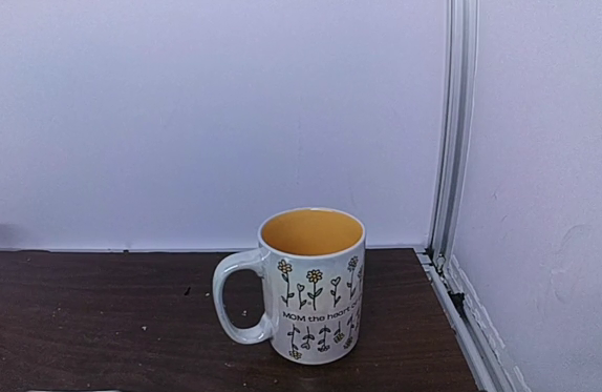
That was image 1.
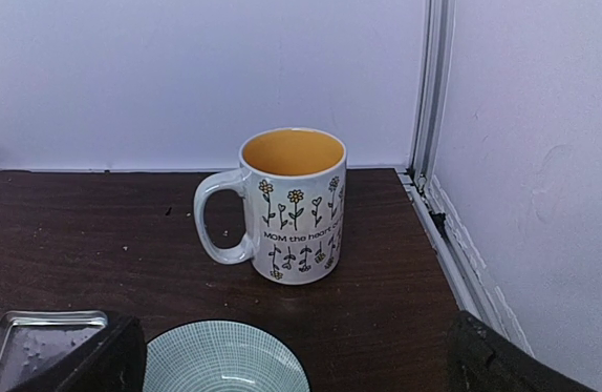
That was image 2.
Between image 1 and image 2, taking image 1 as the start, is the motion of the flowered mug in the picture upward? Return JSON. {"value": "yes"}
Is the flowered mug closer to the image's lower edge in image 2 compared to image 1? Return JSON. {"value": "no"}
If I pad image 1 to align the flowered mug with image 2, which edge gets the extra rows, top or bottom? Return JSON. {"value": "bottom"}
